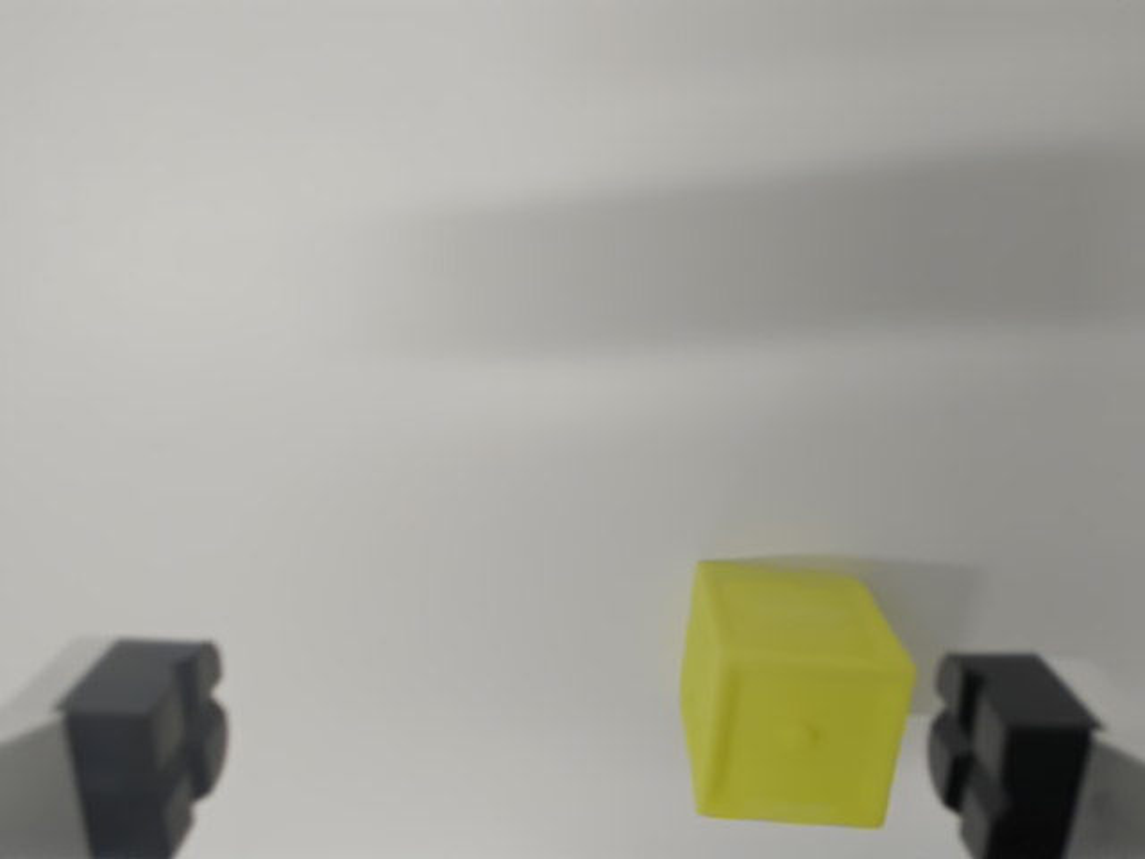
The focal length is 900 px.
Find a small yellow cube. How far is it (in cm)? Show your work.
Pixel: (797, 684)
Edges: (785, 822), (806, 571)
Size in the image = √((806 − 785)² + (822 − 571)²) = 252 px
Real size ≈ 7.4 cm
Depth = focal length × real size / size in the image = 900 × 7.4 / 252 = 26.4 cm
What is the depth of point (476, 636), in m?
0.303
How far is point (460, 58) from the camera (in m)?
0.249
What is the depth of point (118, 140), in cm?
25.9
